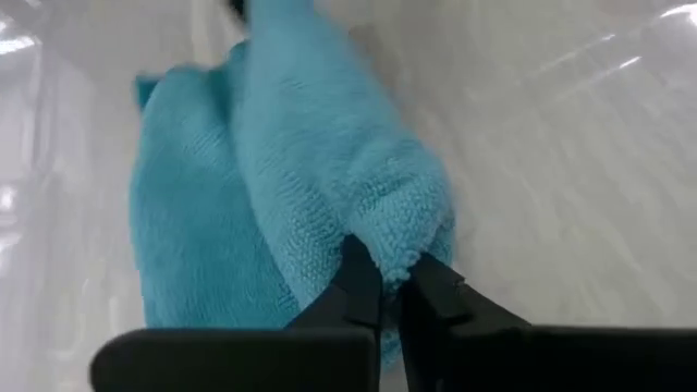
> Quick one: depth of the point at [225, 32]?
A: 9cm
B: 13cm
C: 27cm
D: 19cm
D: 19cm
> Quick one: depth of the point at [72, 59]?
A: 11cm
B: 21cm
B: 21cm
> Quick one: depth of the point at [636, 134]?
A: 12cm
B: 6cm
A: 12cm
